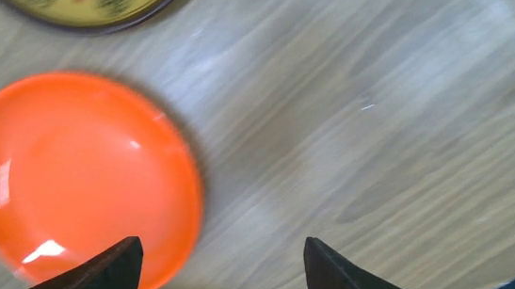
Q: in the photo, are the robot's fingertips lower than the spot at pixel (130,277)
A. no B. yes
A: A
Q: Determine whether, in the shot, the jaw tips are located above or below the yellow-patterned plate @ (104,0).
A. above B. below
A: B
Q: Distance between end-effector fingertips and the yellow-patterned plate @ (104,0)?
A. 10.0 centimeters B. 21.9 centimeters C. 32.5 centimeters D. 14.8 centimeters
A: D
